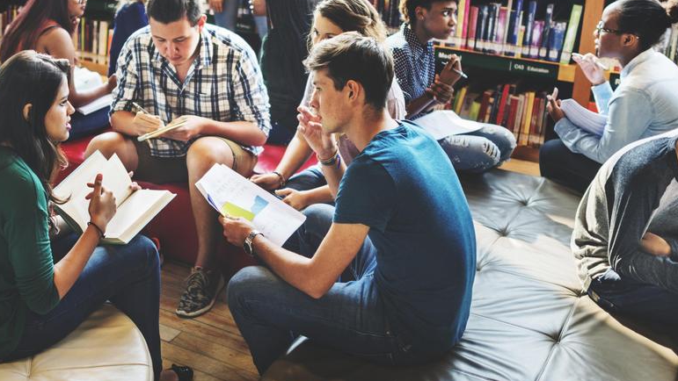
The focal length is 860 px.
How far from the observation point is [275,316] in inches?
89.2

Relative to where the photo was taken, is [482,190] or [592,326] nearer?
[592,326]

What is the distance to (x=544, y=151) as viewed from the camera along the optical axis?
12.1 ft

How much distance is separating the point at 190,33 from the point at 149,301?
1.08 metres

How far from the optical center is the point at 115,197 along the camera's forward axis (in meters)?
2.44

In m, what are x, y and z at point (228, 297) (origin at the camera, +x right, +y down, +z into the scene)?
(-0.30, 0.29, 2.31)

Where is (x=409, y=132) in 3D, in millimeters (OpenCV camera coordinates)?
(172, -145, 2166)

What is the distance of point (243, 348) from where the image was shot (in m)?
2.94

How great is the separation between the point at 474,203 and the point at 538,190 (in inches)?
12.9

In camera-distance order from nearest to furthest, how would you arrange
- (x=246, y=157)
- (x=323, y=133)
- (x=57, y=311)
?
(x=57, y=311), (x=323, y=133), (x=246, y=157)

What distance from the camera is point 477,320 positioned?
96.3 inches

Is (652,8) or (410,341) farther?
(652,8)

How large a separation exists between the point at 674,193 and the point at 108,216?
4.89 ft

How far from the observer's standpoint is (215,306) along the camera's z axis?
3166 mm

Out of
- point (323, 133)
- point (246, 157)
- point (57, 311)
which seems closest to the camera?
point (57, 311)

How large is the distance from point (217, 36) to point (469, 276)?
1502 millimetres

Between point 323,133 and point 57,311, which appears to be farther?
point 323,133

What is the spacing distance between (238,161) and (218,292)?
51 cm

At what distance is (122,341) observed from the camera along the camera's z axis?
2.15 m

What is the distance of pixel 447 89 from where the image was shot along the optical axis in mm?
3350

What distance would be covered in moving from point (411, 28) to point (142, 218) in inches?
62.9

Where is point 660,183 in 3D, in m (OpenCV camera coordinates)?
(0.83, -0.02, 2.35)

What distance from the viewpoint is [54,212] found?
242 centimetres
